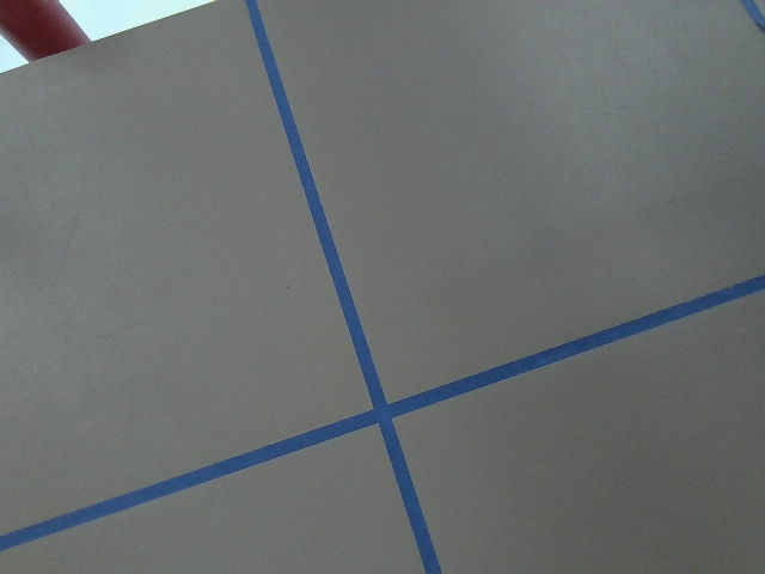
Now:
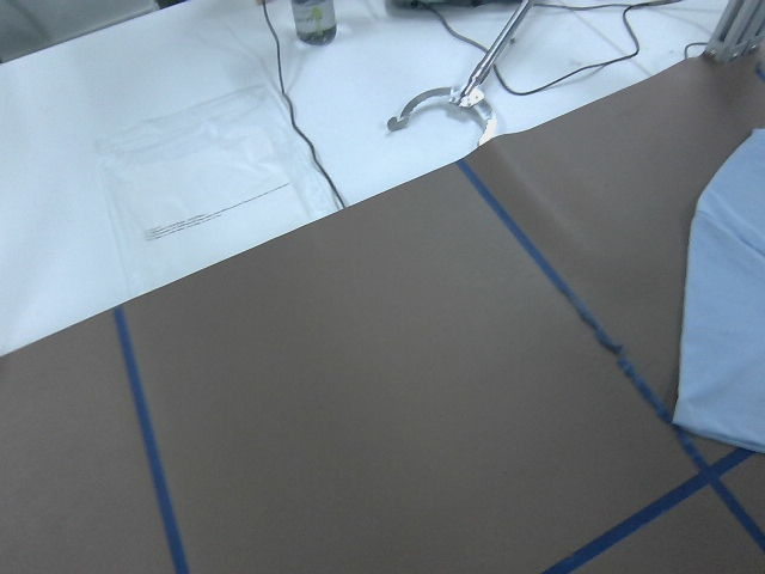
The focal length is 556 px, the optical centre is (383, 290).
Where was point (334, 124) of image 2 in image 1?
out of view
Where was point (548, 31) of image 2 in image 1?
out of view
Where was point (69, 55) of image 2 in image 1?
out of view
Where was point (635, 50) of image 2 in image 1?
out of view
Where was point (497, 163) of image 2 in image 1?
out of view
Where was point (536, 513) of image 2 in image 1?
[731, 233]
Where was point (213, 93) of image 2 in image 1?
out of view
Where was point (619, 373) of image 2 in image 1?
out of view
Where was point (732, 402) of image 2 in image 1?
out of view
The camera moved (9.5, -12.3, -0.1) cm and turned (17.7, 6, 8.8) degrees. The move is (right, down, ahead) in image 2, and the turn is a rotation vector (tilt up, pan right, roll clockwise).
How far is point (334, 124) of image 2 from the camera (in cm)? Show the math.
Match in image 1: out of view, so can't triangulate
Depth: about 79.4 cm
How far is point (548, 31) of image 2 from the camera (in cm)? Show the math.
Match in image 1: out of view, so can't triangulate
Depth: about 85.0 cm
